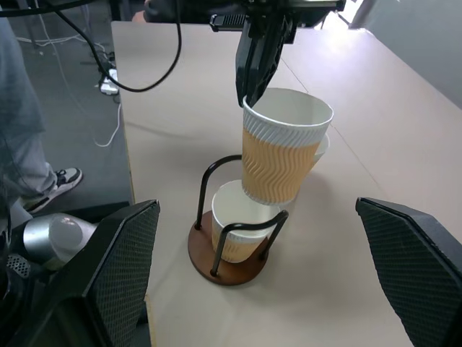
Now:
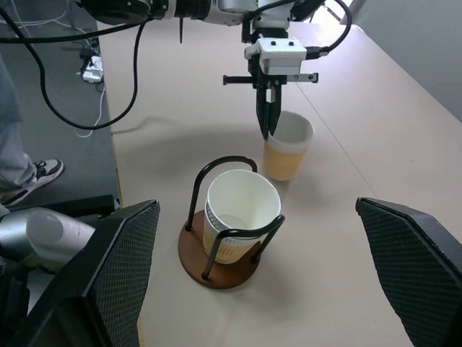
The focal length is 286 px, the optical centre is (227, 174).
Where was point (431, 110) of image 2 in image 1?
[444, 110]
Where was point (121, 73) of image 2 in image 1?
[135, 83]
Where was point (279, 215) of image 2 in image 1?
[282, 210]
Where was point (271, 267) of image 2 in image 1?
[278, 265]
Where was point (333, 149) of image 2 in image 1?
[341, 150]
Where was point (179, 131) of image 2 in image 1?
[189, 136]
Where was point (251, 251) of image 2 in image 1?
[258, 249]
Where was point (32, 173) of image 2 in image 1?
[53, 181]
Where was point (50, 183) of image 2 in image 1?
[70, 190]
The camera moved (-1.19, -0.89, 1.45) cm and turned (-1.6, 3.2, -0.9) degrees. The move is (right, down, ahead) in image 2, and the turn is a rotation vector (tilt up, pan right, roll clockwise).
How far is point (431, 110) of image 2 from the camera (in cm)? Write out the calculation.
Match in image 1: (444, 110)
Lens distortion: small
Without the rotation = (444, 110) rotated by (1.6, -3.2, 0.9) degrees = (422, 107)
Shift in x = 422 - 431 = -9 px, too small to triangulate
Estimated depth ≈ 69.0 cm
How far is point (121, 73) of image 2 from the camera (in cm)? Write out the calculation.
Match in image 1: (135, 83)
Lens distortion: small
Without the rotation = (135, 83) rotated by (1.6, -3.2, 0.9) degrees = (118, 71)
Shift in x = 118 - 121 = -3 px, too small to triangulate
Estimated depth ≈ 52.5 cm
